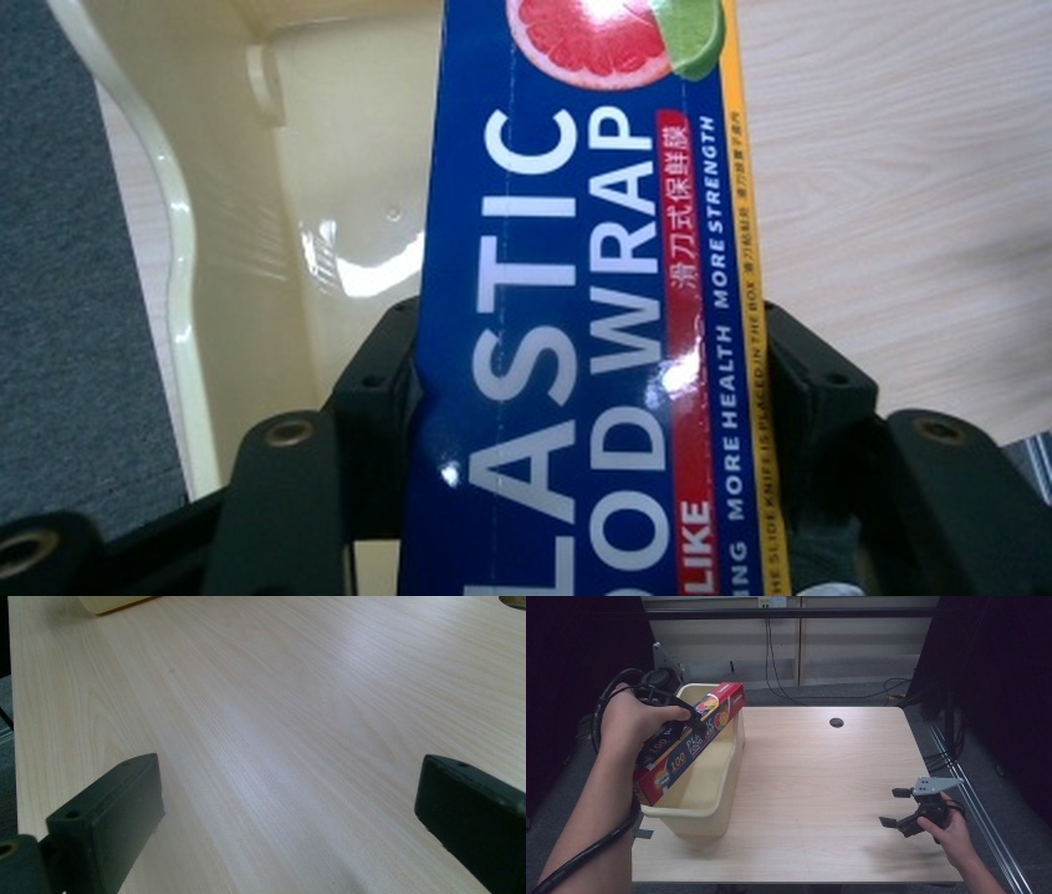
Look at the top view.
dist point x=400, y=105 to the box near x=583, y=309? 34 cm
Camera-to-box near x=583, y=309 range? 9 cm
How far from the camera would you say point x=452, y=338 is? 9 cm
